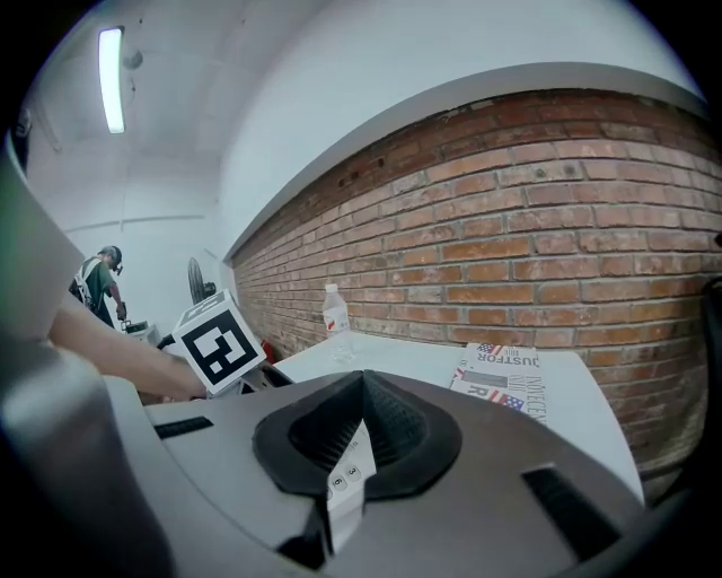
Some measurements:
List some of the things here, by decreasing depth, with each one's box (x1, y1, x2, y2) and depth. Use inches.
clear plastic bottle: [323, 283, 353, 364], 17.8 in
white marker cube: [173, 289, 266, 394], 4.6 in

